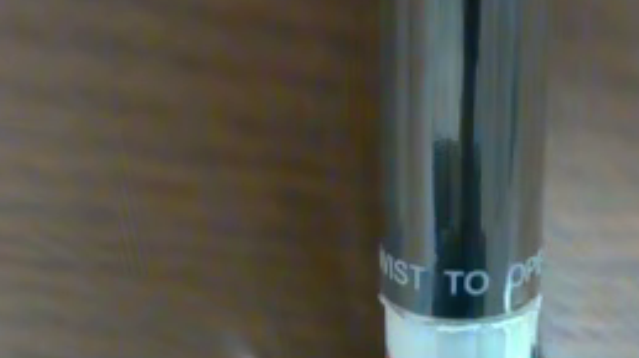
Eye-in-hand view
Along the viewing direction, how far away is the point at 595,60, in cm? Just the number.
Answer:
8
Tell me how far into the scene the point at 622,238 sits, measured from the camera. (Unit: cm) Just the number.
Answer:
9
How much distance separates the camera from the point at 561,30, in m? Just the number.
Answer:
0.08
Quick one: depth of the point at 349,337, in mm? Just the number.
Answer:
87
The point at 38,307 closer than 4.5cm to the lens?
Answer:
no
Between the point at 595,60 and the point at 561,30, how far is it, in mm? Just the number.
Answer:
5
